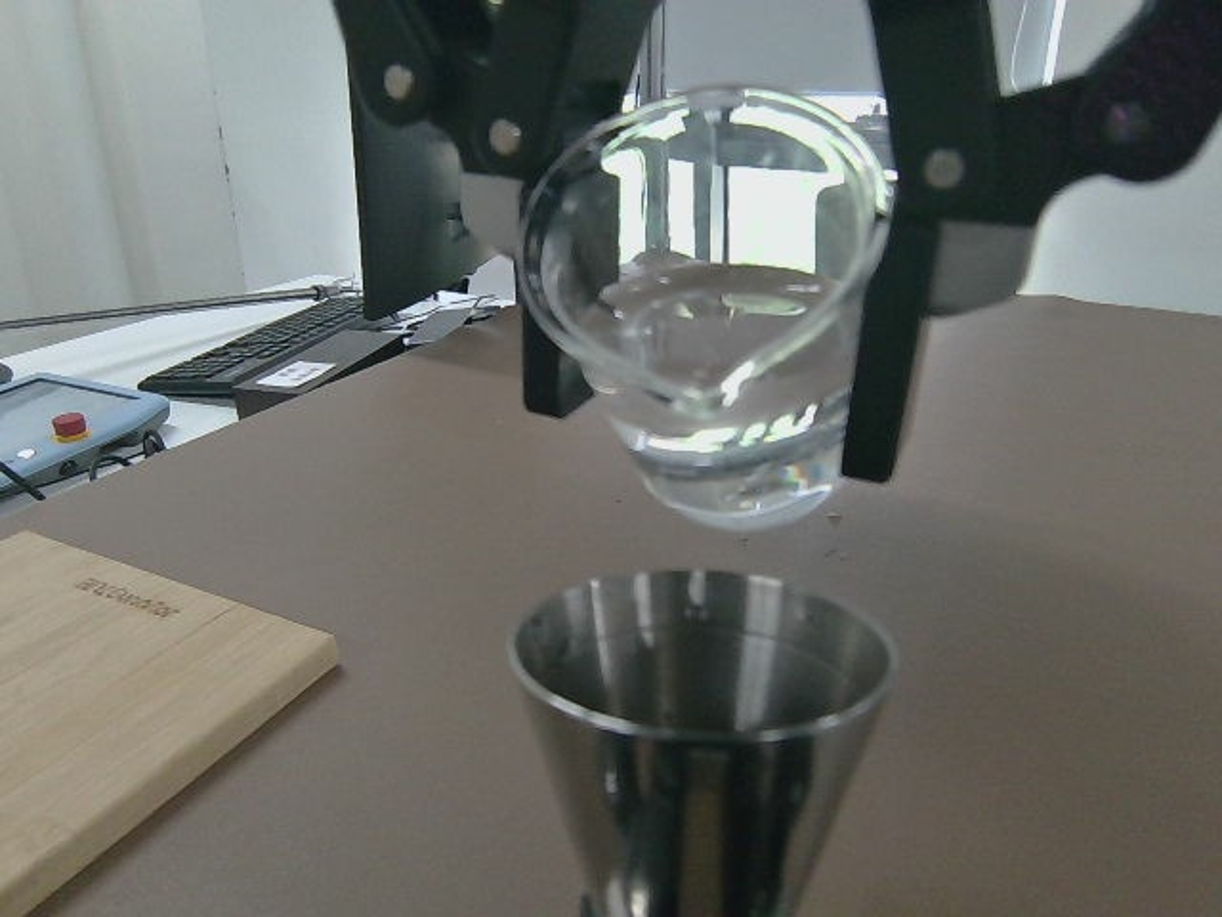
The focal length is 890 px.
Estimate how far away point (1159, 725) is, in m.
0.40
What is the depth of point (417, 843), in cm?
33.7
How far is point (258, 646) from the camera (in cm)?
42.3
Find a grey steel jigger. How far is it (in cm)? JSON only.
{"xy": [701, 705], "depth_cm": 12.4}
